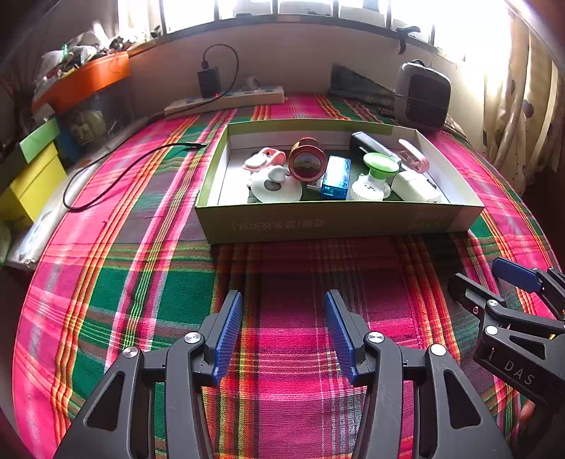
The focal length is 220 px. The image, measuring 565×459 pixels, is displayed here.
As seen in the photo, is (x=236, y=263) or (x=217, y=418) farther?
(x=236, y=263)

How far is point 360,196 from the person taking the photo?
155 millimetres

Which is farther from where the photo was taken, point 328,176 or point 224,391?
point 328,176

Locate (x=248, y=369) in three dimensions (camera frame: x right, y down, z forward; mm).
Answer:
(-18, 69, 101)

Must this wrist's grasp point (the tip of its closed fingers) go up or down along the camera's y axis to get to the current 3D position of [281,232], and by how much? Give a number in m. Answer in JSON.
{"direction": "up", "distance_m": 0.040}

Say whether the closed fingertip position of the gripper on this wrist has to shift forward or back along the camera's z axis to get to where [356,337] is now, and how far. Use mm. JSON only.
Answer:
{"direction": "back", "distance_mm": 55}

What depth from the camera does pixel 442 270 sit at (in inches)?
5.29

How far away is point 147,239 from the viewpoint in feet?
0.52

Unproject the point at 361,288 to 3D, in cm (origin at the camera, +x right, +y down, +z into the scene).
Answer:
(5.1, 3.1, 13.1)

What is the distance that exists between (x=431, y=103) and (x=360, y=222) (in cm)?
35.3

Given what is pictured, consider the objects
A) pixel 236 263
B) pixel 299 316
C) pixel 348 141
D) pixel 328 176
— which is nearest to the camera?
pixel 299 316

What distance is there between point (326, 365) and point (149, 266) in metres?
0.14

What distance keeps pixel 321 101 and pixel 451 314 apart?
1.476 feet

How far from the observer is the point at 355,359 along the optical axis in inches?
2.65

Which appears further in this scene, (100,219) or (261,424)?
(100,219)

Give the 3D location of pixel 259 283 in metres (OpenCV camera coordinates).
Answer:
(-0.014, 0.027, 0.135)

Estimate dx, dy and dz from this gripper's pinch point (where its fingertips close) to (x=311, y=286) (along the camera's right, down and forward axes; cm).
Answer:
(1.9, -0.6, 0.2)

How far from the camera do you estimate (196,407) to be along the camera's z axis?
0.05m

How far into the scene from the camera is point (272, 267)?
14.2cm

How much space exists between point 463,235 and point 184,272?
24.3 centimetres

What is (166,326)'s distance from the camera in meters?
0.12

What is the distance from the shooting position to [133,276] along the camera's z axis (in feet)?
0.45

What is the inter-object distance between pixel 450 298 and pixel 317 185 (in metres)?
0.14

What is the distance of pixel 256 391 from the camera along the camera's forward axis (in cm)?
9.3

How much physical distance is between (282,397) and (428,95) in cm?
47.0

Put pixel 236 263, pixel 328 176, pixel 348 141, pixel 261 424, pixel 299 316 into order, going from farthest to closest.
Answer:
1. pixel 348 141
2. pixel 328 176
3. pixel 236 263
4. pixel 299 316
5. pixel 261 424

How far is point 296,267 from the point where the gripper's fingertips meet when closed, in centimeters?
2.2
